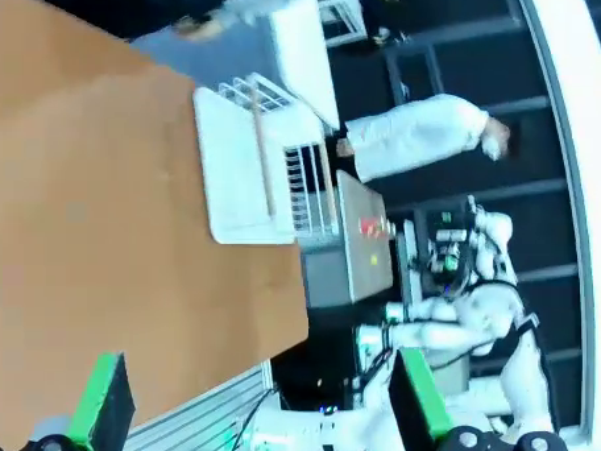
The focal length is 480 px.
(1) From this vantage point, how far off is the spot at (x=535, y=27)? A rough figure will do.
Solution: 331 centimeters
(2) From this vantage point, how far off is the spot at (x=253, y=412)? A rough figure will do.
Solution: 110 centimeters
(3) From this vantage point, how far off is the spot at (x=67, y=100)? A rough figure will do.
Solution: 57 centimeters
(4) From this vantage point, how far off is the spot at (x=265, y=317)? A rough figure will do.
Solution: 106 centimeters
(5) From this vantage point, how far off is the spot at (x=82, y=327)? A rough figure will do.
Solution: 54 centimeters
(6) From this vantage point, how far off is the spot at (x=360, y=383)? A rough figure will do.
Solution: 223 centimeters
